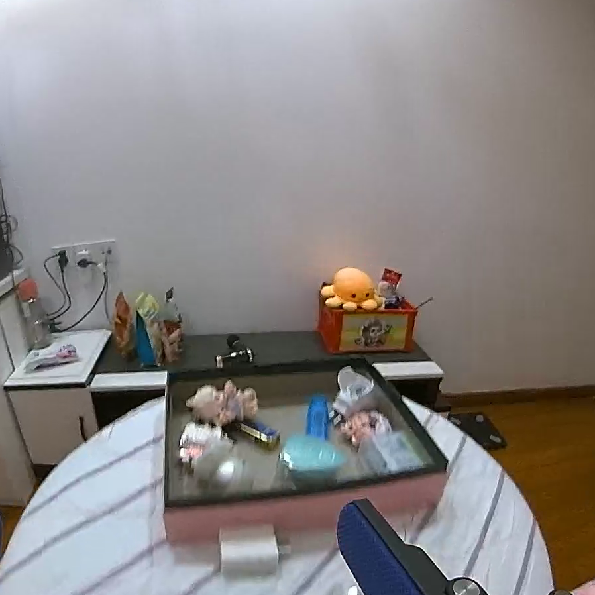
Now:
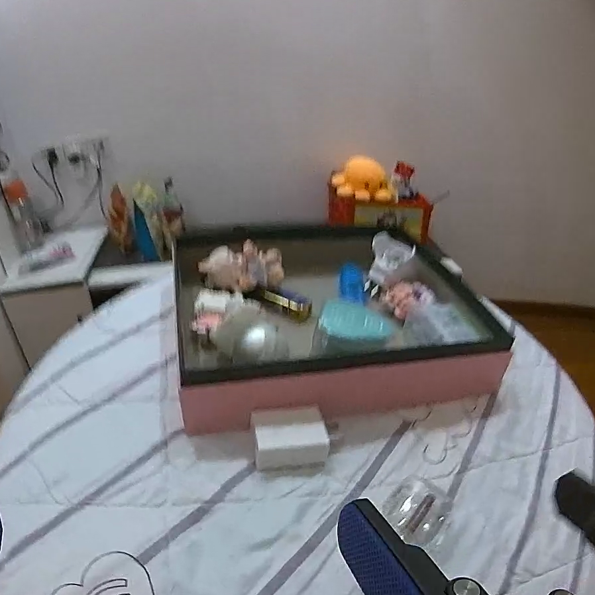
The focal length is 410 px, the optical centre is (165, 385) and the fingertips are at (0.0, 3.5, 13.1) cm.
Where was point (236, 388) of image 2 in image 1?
[208, 510]
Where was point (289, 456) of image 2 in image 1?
[245, 564]
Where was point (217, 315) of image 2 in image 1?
[199, 446]
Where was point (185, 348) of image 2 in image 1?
[171, 473]
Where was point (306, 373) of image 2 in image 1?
[266, 499]
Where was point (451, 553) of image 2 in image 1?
out of view
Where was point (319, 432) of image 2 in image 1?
[272, 546]
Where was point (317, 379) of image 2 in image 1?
[275, 504]
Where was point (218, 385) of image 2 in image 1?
[194, 508]
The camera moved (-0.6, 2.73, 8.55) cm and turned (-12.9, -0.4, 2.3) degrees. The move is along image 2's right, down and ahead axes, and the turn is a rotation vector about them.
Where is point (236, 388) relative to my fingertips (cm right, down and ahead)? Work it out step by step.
In image 1: (208, 510)
Lens distortion: too large to triangulate
Depth by eye ≈ 26.9 cm
Right of the camera = (x - centre x) × depth / focal length = (236 - 165) × 26.9 / 410 = 4.7 cm
Down from the camera = (y - centre y) × depth / focal length = (388 - 385) × 26.9 / 410 = 0.2 cm
Offset = (right, down, depth) - fingertips = (4.7, 0.2, 26.9) - (0.0, 3.5, 13.1) = (4.7, -3.3, 13.8) cm
Is that point where the fingertips would close? no
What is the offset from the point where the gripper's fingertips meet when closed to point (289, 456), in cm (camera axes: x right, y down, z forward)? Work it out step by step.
In image 1: (245, 564)
Lens distortion: too large to triangulate
Depth by eye ≈ 25.8 cm
Right of the camera ≈ 8.1 cm
Down from the camera ≈ 4.7 cm
Offset = (right, down, depth) - fingertips = (8.1, 4.7, 25.8) - (0.0, 3.5, 13.1) = (8.1, 1.2, 12.7) cm
Is that point where the fingertips would close? no
